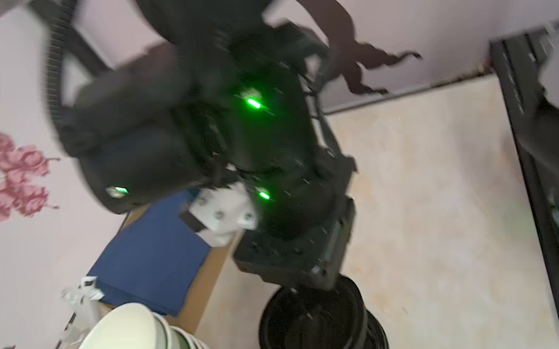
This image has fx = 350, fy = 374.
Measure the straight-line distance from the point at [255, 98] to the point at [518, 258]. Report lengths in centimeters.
34.0 cm
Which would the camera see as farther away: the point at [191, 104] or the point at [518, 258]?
the point at [518, 258]
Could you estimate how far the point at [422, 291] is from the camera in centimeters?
38.6 cm
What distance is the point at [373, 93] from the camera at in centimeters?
70.7 cm
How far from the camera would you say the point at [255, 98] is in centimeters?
17.6 cm
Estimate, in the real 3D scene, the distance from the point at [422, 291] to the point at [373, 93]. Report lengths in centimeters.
42.1 cm
